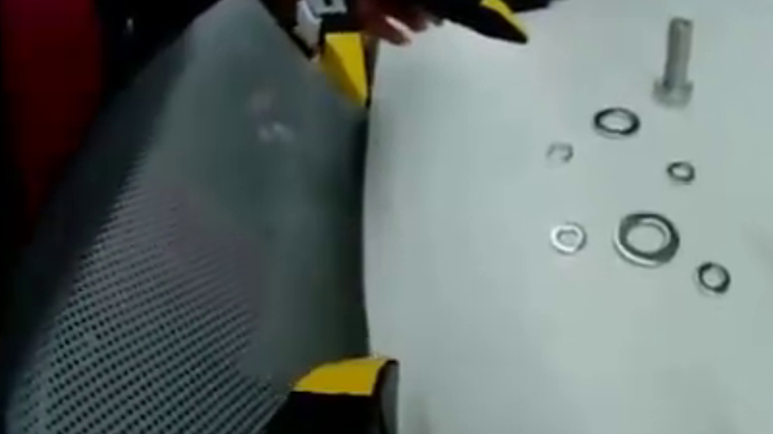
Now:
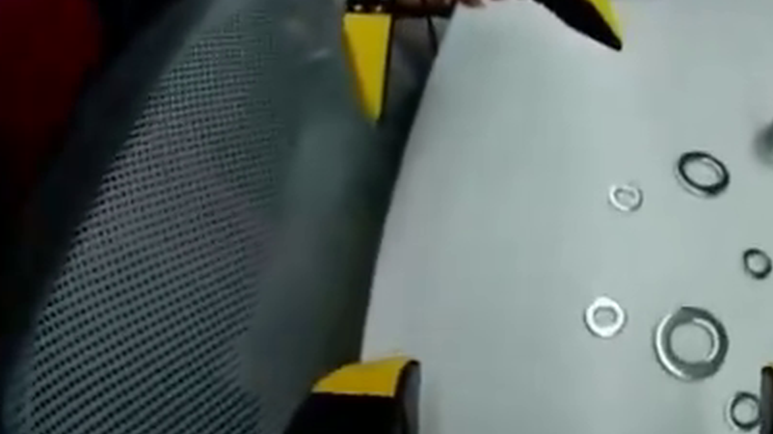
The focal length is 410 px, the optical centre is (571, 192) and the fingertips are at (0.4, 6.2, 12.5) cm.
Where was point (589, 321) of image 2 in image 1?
[555, 243]
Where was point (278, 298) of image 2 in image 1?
[278, 295]
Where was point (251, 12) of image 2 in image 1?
[224, 61]
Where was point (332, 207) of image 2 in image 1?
[317, 218]
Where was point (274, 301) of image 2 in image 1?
[275, 298]
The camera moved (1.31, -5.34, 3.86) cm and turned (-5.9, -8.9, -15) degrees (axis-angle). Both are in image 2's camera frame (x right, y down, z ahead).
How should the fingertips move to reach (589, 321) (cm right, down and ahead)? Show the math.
In image 1: (555, 243)
Lens distortion: small
With the camera's turn undone = (555, 243) rotated by (5.9, 8.9, 15) degrees = (611, 203)
Shift in y = 203 - 321 = -118 px
Pixels from centre = 203 - 192 = 11 px
Depth = (focal length * move down - pixels from centre * move ahead) / shift = (410 * (-5.34) - 11 * 3.86) / (-118) = (-2189.4 - 42.46) / (-118) = -2231.86 / (-118) = 18.9 cm
Right of the camera ≈ 0.8 cm
Down from the camera ≈ 6.2 cm
Offset = (right, down, depth) - fingertips = (0.8, 6.2, 18.9) - (0.4, 6.2, 12.5) = (0.4, 0.0, 6.4) cm
Would closing now pinch that exact spot? no
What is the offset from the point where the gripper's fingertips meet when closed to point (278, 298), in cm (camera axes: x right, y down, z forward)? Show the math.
In image 1: (278, 295)
Lens distortion: too large to triangulate
Depth ≈ 15.7 cm
Right of the camera ≈ -14.2 cm
Down from the camera ≈ 5.1 cm
Offset = (right, down, depth) - fingertips = (-14.2, 5.1, 15.7) - (0.4, 6.2, 12.5) = (-14.6, -1.1, 3.2) cm
Would closing now pinch that exact spot? no
